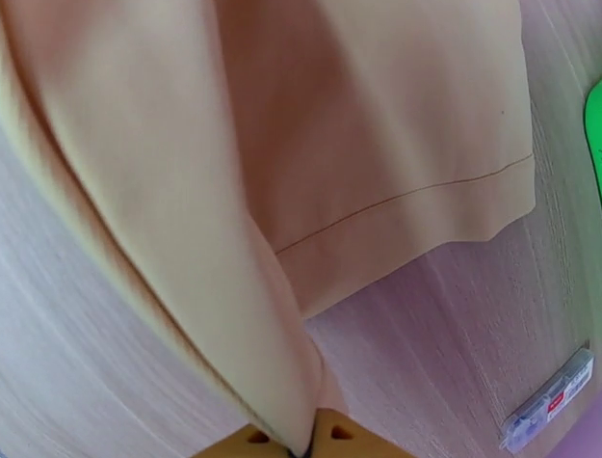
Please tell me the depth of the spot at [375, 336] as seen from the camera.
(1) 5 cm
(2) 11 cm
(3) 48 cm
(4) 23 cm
4
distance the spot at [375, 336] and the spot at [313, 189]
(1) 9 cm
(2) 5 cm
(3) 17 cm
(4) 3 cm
1
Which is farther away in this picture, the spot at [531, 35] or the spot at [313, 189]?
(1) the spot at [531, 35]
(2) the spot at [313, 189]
1
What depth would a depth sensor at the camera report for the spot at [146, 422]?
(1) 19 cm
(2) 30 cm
1
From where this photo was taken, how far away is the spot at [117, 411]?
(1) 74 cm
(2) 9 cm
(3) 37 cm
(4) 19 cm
4
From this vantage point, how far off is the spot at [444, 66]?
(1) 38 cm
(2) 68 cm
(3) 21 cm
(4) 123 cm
3
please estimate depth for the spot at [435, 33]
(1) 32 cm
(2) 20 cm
2
